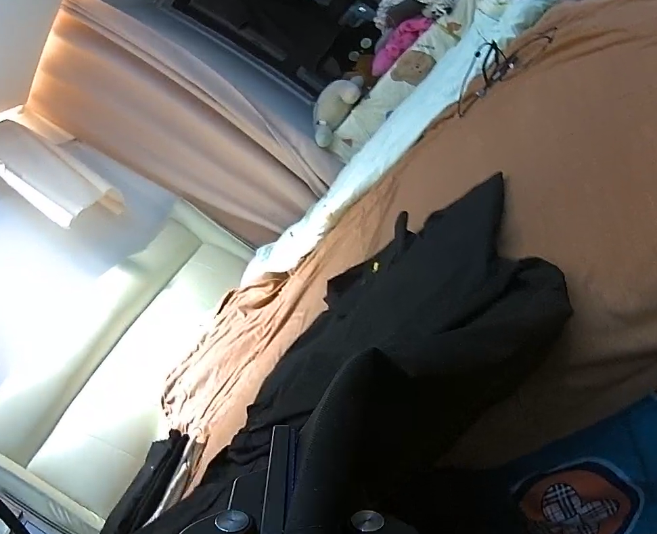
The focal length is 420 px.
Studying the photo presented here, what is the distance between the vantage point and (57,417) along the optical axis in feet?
3.641

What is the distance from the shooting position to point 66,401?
1.174 m

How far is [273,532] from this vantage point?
0.077m

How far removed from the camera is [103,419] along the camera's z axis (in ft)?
3.883

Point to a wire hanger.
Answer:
[494,61]

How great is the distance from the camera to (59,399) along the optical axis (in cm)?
115.2

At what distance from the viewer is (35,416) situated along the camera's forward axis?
41.23 inches

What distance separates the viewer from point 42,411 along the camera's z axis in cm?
107.7

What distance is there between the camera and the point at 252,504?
90 mm
